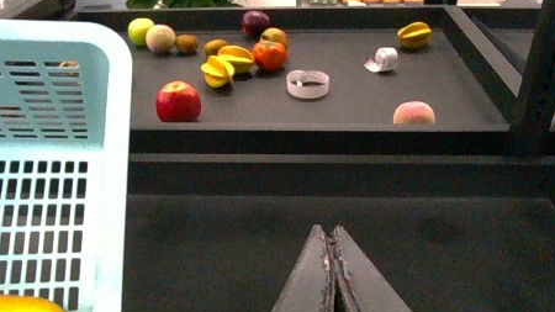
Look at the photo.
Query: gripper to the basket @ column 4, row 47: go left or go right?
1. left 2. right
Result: 1
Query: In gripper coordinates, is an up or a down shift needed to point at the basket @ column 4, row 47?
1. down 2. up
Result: 1
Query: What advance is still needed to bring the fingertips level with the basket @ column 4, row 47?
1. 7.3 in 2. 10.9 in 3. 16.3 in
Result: 2
